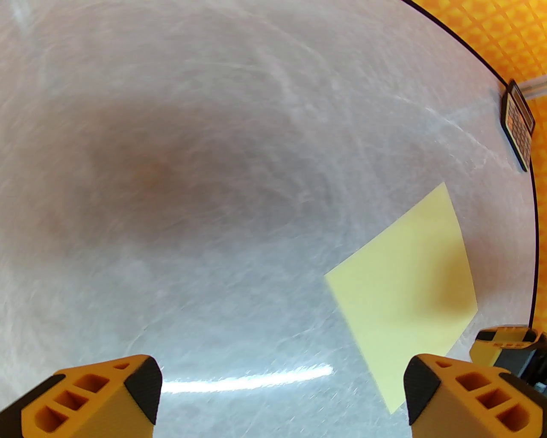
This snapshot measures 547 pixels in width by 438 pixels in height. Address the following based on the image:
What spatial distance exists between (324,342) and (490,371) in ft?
0.558

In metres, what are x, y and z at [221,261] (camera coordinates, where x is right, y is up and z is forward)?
(-0.037, -0.022, 0.197)

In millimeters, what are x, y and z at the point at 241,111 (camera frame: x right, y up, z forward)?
(-25, 90, 207)

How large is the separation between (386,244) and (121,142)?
23.8cm

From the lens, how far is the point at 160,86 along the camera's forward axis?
18.4 cm

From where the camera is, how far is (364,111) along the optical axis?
0.252 metres

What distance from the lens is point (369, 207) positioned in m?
0.246

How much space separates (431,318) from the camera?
0.907 ft

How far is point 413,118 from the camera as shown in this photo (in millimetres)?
280

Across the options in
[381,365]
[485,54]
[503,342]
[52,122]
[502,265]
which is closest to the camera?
[52,122]

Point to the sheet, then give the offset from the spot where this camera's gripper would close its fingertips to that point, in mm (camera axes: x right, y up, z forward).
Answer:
[405, 282], offset (135, -6, 168)

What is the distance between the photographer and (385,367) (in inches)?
9.76

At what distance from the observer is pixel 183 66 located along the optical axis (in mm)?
191

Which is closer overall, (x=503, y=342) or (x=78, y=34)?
(x=78, y=34)

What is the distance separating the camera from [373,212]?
9.75 inches

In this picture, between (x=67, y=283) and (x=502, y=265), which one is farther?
(x=502, y=265)

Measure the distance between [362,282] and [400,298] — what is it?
5.5 cm

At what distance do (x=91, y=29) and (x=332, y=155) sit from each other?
251mm
